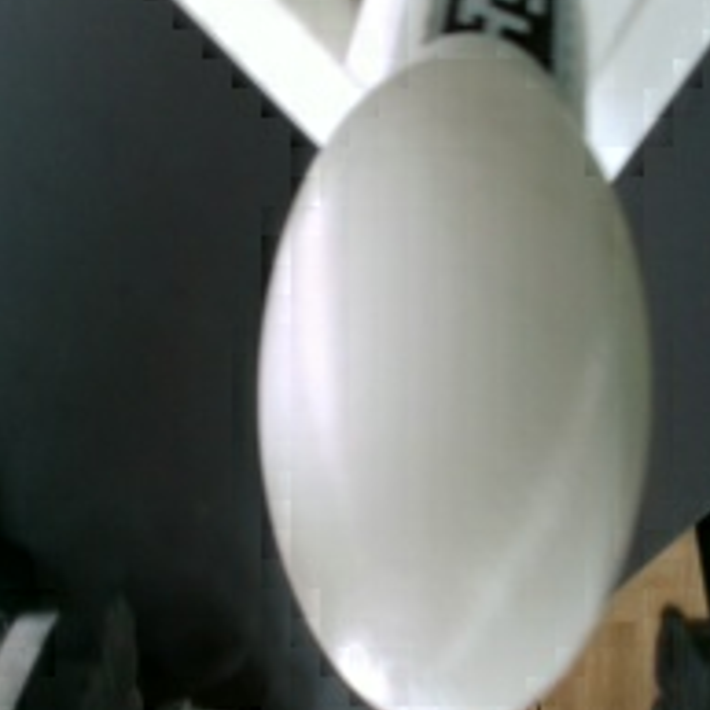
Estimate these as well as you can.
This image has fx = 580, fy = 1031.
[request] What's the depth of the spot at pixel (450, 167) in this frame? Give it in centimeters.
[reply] 8.1 centimeters or so.
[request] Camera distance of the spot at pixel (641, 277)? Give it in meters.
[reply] It's about 0.249 meters away.
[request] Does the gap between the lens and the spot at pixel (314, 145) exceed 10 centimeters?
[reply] yes
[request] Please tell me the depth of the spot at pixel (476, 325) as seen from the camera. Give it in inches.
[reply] I'd estimate 3.1 inches.
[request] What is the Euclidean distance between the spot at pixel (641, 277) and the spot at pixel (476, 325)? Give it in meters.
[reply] About 0.202 meters, straight-line.
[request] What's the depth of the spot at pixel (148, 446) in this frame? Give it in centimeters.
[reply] The camera is 35.5 centimeters from the spot at pixel (148, 446).
